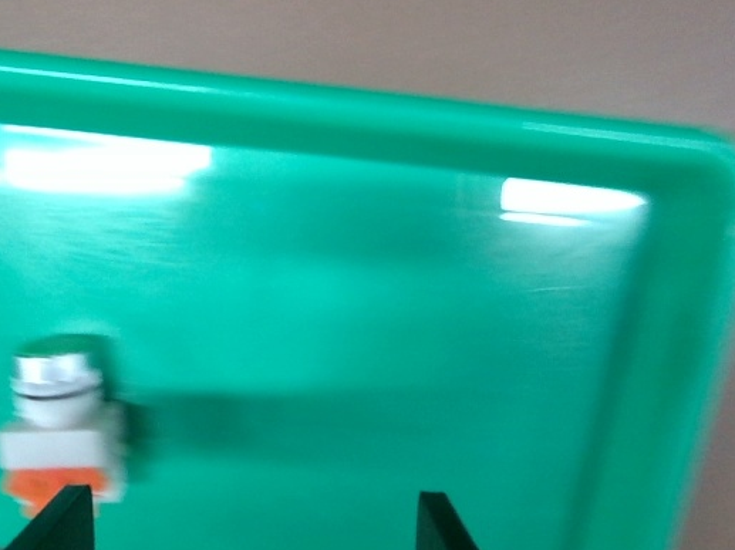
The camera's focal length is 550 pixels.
gripper-frame offset to the green tray seen at 366,300 = 4.0 cm right, 6.3 cm up and 5.8 cm forward
